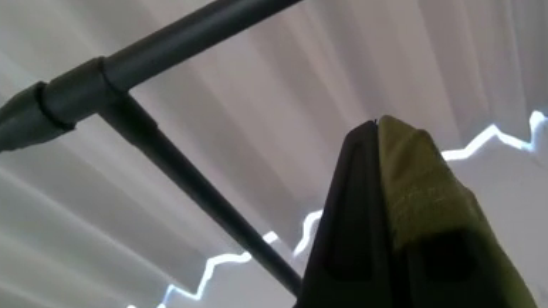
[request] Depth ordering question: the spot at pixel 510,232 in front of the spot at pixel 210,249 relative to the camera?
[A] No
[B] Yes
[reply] [B]
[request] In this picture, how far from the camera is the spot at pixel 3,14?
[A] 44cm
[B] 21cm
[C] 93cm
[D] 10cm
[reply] [C]
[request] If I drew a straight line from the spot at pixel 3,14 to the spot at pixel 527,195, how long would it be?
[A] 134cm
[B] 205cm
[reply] [A]
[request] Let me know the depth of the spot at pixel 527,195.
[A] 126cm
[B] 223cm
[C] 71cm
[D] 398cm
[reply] [A]
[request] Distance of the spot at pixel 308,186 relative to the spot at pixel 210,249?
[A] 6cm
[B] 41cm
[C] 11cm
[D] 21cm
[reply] [B]
